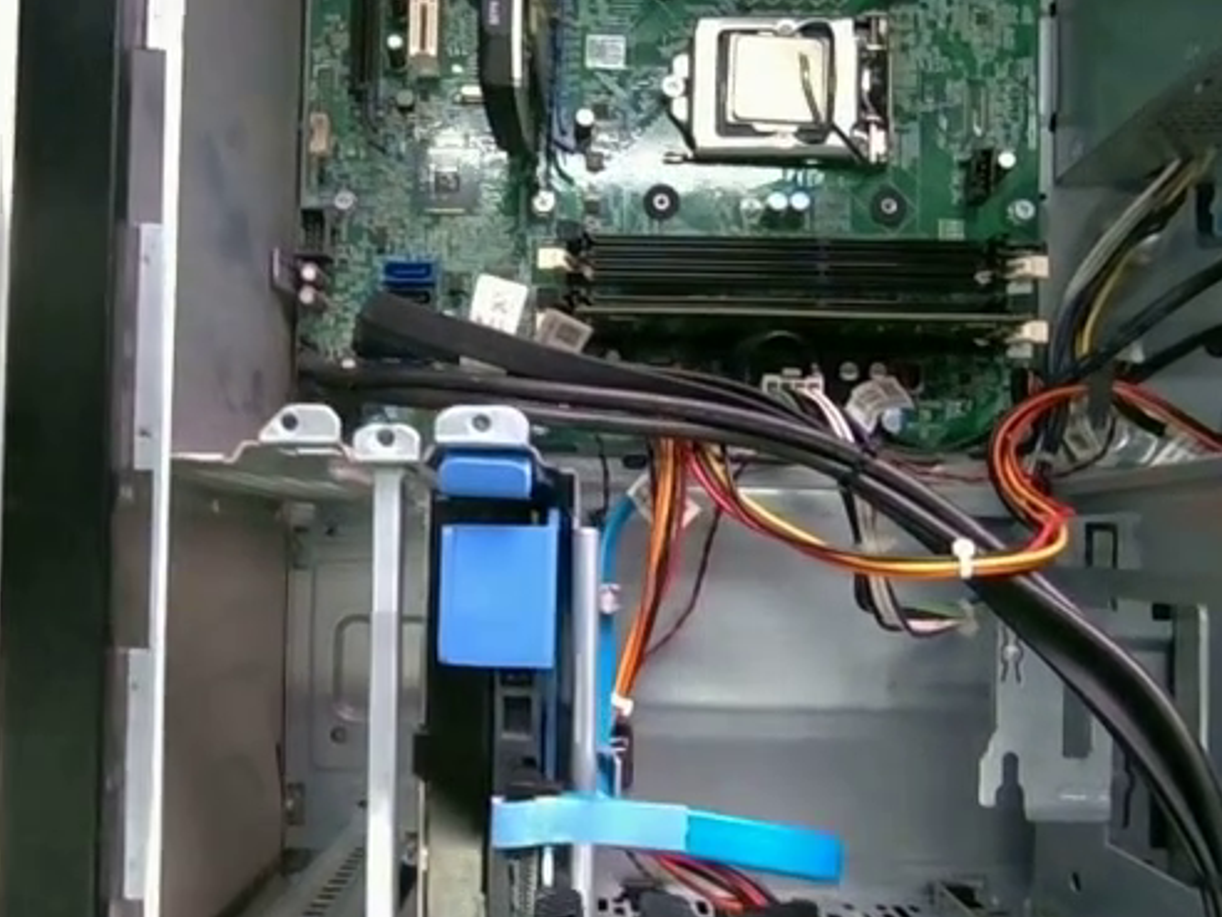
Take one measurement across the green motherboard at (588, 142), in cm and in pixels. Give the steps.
True size ≈ 24.4 cm
Opposite edges: (304, 142), (1041, 142)
Size in the image = 1041 - 304 = 737 px
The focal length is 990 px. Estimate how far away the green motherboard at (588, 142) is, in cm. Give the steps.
Distance = focal length · true size / size in the image = 990 · 24.4 / 737 = 32.8 cm
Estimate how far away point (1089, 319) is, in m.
0.31
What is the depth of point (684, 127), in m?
0.32
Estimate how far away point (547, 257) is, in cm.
30.6
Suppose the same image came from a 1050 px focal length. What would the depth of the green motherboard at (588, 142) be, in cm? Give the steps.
Distance = focal length · true size / size in the image = 1050 · 24.4 / 737 = 34.8 cm
